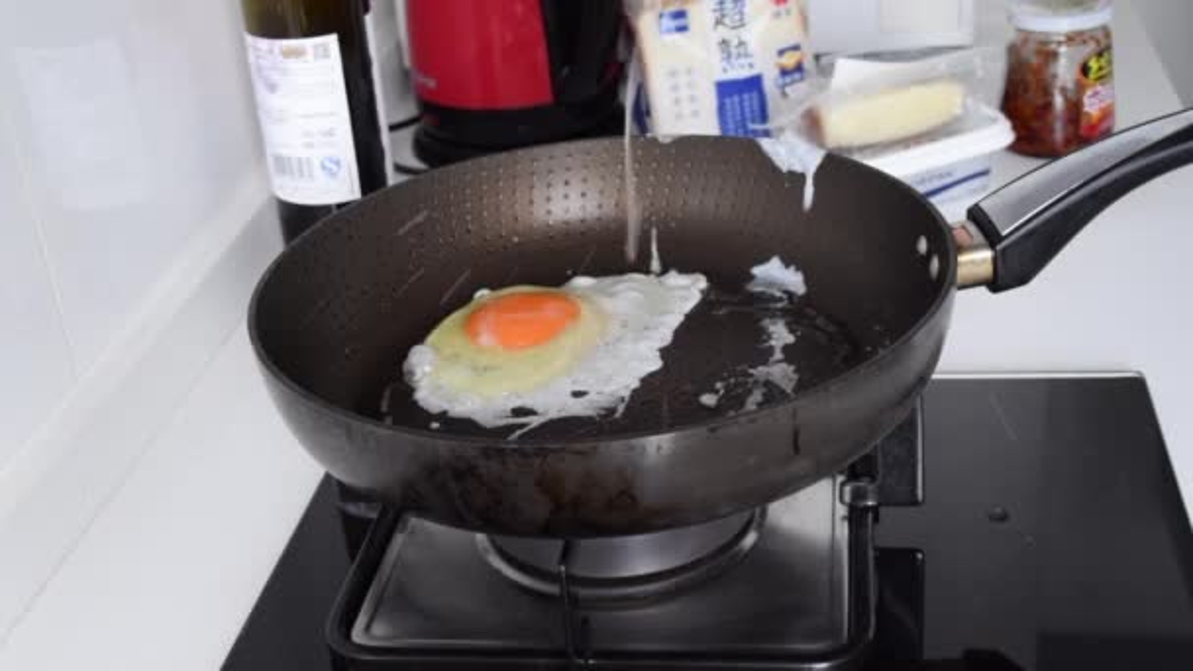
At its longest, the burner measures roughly 10.1 cm.
